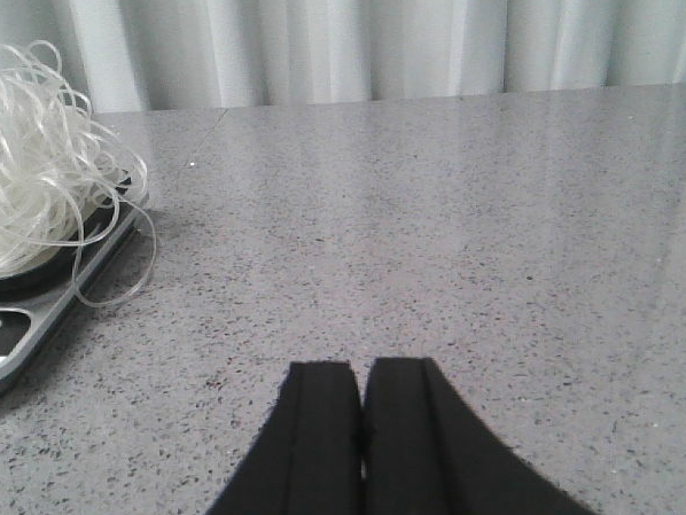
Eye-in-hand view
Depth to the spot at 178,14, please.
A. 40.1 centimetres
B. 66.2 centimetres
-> B.
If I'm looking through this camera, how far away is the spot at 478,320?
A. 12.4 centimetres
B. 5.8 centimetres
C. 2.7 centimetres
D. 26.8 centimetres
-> D.
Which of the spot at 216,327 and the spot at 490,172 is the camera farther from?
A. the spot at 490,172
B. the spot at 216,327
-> A.
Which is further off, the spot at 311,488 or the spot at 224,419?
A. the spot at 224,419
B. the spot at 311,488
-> A.
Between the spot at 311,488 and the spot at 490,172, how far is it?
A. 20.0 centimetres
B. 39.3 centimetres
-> B.
